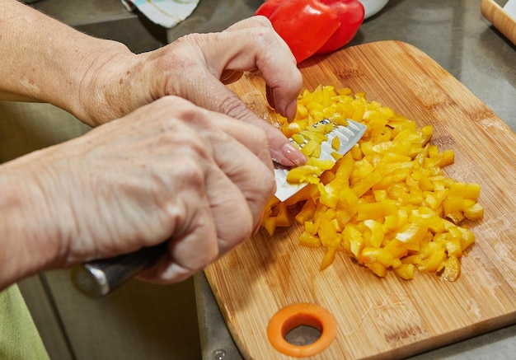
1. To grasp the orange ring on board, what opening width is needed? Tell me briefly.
My estimate is 57 mm.
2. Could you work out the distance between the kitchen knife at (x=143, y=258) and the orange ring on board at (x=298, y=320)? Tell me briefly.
My estimate is 200 mm.
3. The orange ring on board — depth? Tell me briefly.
Approximately 731 mm.
